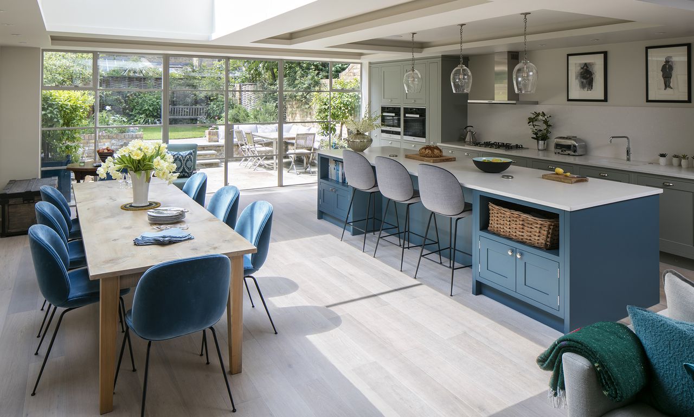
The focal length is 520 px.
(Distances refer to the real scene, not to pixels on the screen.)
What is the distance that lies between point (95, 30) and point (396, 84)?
4.53m

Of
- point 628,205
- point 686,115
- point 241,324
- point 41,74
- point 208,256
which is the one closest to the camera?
point 208,256

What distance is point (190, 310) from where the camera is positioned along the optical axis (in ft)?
8.30

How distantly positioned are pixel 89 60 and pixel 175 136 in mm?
1581

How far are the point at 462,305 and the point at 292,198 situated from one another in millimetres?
4782

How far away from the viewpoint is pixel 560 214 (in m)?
3.43

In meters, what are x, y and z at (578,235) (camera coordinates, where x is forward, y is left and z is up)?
(3.40, -1.50, -0.17)

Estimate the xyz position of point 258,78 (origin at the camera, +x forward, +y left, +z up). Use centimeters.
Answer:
(888, 150, 220)

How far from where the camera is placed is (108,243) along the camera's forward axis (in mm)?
3033

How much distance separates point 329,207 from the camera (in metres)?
6.66

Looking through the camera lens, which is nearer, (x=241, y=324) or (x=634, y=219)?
(x=241, y=324)

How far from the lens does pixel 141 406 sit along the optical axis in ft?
8.48

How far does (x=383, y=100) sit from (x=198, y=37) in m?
3.43

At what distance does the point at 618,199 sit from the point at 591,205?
28 centimetres

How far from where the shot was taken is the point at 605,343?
1.83 meters

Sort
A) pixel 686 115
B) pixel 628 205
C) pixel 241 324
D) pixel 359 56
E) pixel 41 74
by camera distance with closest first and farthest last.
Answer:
pixel 241 324
pixel 628 205
pixel 686 115
pixel 41 74
pixel 359 56

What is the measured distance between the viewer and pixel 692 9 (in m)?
3.83

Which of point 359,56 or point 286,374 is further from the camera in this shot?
point 359,56

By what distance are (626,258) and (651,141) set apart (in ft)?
9.32

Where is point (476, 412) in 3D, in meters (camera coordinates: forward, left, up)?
(2.65, -0.66, -1.03)

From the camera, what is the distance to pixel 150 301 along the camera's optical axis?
242 cm

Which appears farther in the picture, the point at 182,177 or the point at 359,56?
the point at 359,56

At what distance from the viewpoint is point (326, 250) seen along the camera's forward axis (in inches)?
219
